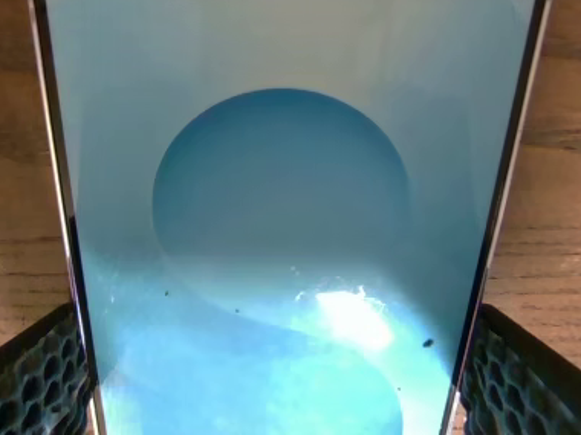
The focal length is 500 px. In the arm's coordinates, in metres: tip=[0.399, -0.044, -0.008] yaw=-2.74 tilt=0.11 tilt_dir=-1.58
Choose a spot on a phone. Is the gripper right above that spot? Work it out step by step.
Phone: at (288, 31)
Spot straight below the gripper: (264, 336)
Error right in the image ≈ 0.003 m
Error up in the image ≈ 0.058 m
Image right, in the arm's axes = (cos(yaw), sin(yaw)) = (cos(-2.74), sin(-2.74)) = (-0.920, -0.391)
Image up, in the arm's axes = (-sin(yaw), cos(yaw)) = (0.391, -0.920)
Move = error right × image right + error up × image up = 0.003 × (-0.920, -0.391) + 0.058 × (0.391, -0.920) = (0.020, -0.055) m
Target = tip + move = (0.399, -0.044) + (0.020, -0.055) = (0.419, -0.099) m
Length of the move = √(0.020² + (-0.055)²) = 0.059 m
Lined up (within 0.02 m)? 0.059 ≥ 0.02, so no
